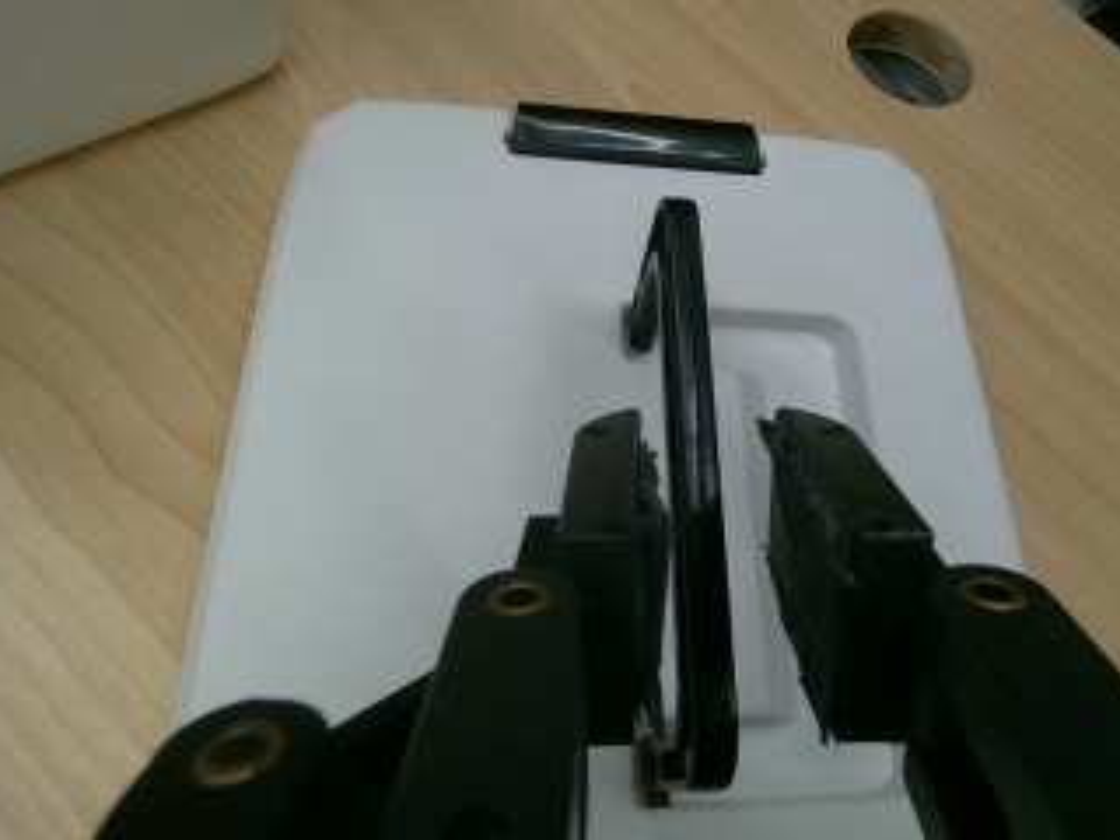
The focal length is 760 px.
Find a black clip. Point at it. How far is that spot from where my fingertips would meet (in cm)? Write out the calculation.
Where the fingertips would meet: pixel (703, 464), depth ≈ 11.2 cm
Black clip: pixel (635, 138), depth ≈ 20.3 cm
Ahead = object depth − fingertip depth = 20.3 − 11.2 = 9.1 cm
Right of the fingertips ≈ -1.1 cm
Down from the fingertips ≈ -8.2 cm
Total distance = √(ahead² + right² + down²) = √(9.1² + (-1.1)² + (-8.2)²) = 12.3 cm
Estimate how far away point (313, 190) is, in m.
0.184
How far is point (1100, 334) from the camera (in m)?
0.240
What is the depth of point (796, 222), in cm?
20.4
